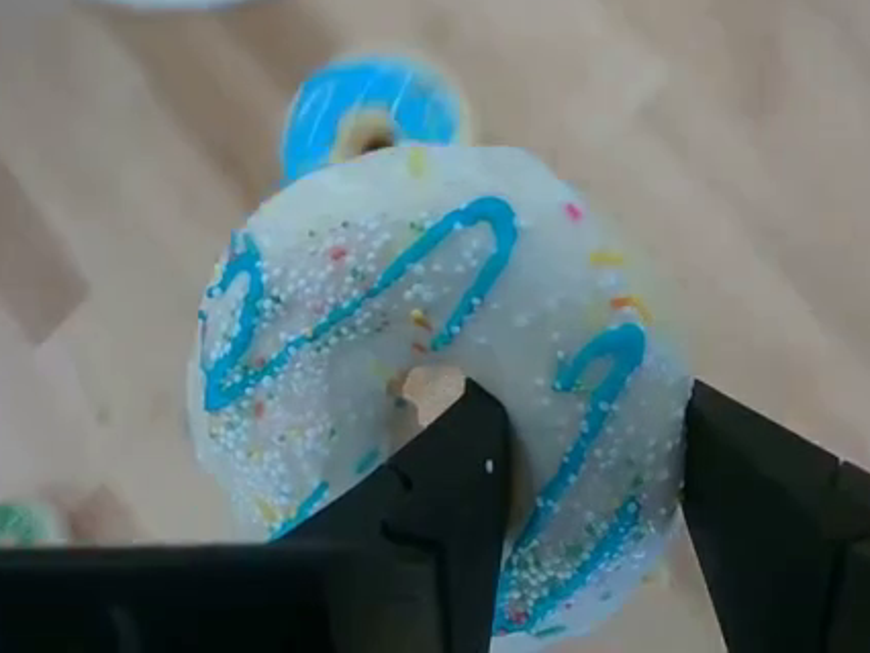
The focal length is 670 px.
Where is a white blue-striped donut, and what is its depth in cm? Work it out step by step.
Location: (427, 256)
Endpoints: (220, 267), (679, 480)
Apparent size = sqrt((679 - 220)**2 + (480 - 267)**2) = 506 px
Actual size ~ 7.4 cm
Depth = focal length * actual size / apparent size = 670 * 7.4 / 506 = 9.8 cm
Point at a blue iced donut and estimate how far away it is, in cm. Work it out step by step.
Location: (376, 101)
Endpoints: (286, 128), (455, 88)
Apparent size = sqrt((455 - 286)**2 + (128 - 88)**2) = 174 px
Actual size ~ 7.0 cm
Depth = focal length * actual size / apparent size = 670 * 7.0 / 174 = 27.0 cm
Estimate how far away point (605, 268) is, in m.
0.091
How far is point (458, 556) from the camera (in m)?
0.066
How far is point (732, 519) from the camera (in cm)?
8.2
